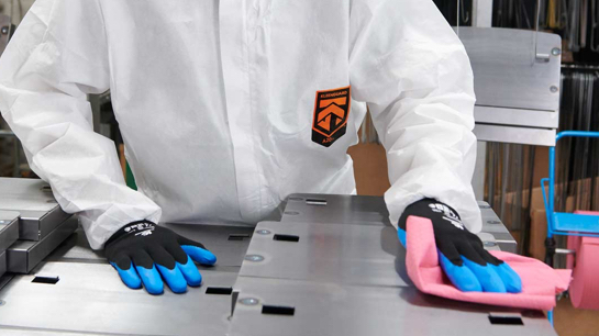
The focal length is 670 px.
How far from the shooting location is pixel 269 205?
1.27 metres

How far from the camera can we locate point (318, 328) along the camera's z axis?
645 mm

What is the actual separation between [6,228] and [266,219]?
0.48 m

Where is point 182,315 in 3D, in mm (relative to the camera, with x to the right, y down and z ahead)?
(-149, 189, 861)

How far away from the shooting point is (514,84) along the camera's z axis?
2.27 metres

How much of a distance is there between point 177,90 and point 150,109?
63 millimetres

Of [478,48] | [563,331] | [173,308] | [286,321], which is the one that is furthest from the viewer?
[563,331]

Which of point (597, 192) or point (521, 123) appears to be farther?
point (597, 192)

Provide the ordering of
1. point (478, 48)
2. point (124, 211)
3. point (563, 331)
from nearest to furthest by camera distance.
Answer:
point (124, 211) → point (478, 48) → point (563, 331)

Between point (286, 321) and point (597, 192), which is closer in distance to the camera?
point (286, 321)

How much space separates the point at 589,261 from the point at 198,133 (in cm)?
184

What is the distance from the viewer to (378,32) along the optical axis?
122 centimetres

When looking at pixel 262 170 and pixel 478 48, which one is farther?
pixel 478 48

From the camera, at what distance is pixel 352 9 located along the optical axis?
1228 mm

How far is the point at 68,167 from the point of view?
114 centimetres

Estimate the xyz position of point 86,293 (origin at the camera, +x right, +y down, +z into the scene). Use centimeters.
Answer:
(-29, 17, 92)

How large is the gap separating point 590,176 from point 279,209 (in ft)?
7.77

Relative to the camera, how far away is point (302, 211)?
1.06 m

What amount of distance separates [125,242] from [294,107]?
0.40 metres

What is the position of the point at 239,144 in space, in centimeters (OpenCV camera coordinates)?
(-11, -4, 120)

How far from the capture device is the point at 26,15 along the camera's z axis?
3.87 ft

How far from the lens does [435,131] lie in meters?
1.10

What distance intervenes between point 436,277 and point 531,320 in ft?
0.41
